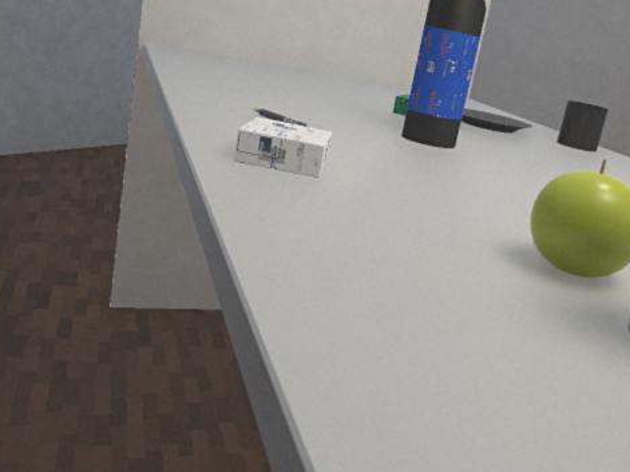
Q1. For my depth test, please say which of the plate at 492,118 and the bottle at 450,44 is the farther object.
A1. plate

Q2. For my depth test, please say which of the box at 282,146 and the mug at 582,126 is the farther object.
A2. mug

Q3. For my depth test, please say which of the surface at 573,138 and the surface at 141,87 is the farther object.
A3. surface at 141,87

